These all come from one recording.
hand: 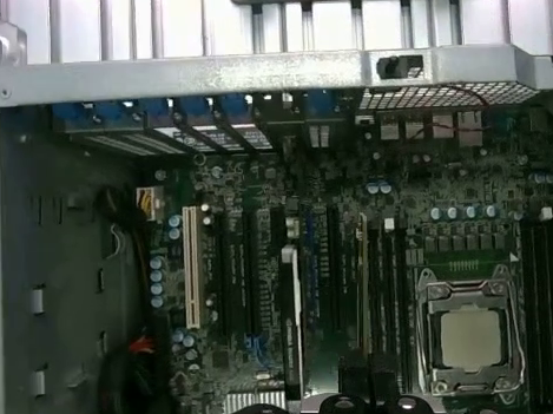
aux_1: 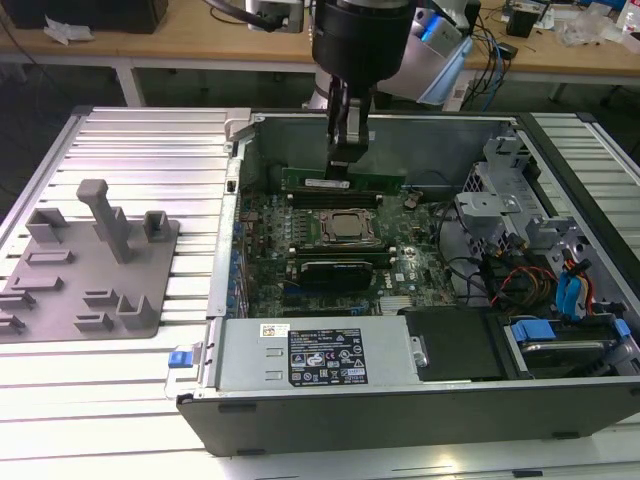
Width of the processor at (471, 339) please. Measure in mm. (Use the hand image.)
Probably around 43 millimeters.
